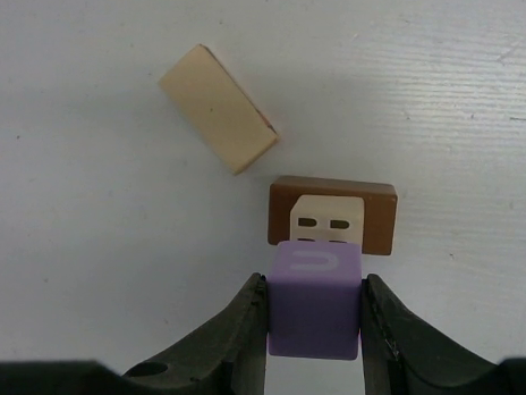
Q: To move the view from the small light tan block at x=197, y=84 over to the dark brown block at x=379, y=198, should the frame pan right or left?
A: right
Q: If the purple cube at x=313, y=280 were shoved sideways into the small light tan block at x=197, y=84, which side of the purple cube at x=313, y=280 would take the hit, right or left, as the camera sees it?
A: left
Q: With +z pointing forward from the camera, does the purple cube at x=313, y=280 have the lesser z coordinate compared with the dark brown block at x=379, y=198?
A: yes
